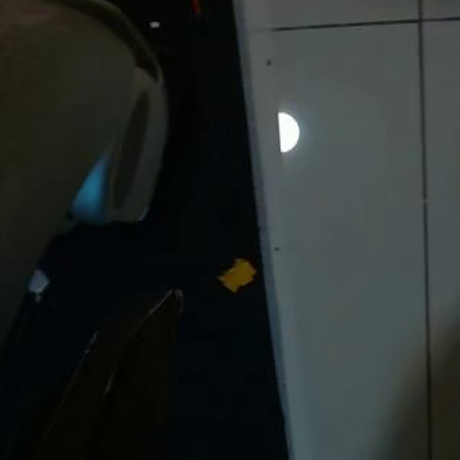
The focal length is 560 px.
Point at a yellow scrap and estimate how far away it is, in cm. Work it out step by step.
Location: (236, 274)
Edges: (226, 287), (251, 263)
Apparent size = sqrt((251 - 226)^2 + (287 - 263)^2) = 35 px
Real size: about 3.9 cm
Distance = focal length * real size / apparent size = 560 * 3.9 / 35 = 62.4 cm
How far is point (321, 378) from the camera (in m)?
0.694
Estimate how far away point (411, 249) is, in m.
0.682
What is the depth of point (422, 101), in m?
0.638
